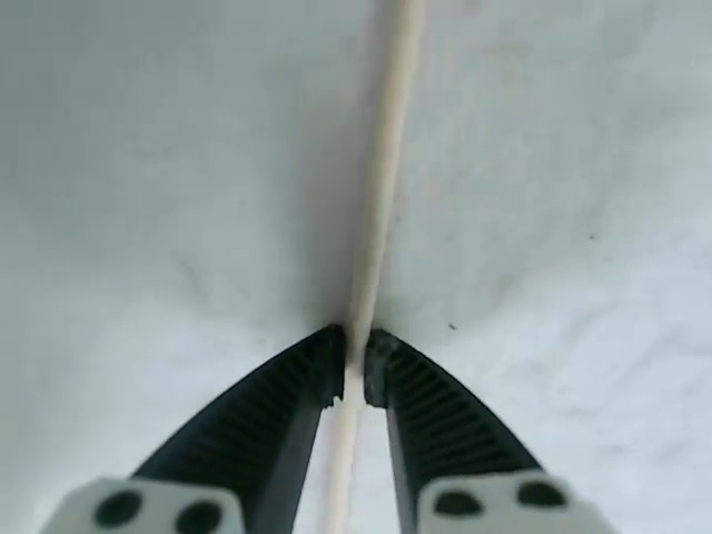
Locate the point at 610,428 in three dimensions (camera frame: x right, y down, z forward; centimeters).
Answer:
(8.0, 5.2, 15.5)

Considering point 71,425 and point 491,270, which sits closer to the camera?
point 491,270

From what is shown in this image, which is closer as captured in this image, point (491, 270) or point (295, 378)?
point (295, 378)

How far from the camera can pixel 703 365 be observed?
0.474ft

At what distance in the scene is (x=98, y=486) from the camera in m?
0.076

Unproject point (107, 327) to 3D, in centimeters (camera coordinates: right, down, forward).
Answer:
(-6.6, 1.9, 13.9)

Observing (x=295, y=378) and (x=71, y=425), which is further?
(x=71, y=425)

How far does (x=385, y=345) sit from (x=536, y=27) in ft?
0.249

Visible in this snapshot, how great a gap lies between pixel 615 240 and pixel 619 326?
0.027 meters

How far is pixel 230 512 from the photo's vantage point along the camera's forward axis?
0.240 feet

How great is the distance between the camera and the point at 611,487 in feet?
0.545

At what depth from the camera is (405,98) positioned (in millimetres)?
111

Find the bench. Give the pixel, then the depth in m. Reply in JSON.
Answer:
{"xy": [556, 223], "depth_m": 0.125}

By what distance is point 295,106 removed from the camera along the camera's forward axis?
0.360ft

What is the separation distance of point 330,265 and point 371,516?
0.094 meters

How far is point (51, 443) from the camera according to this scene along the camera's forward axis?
0.160 m

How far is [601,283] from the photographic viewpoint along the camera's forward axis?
0.434 feet

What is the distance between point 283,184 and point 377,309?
0.141 feet

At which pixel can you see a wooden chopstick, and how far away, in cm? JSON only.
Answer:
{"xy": [384, 167], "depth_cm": 11.8}
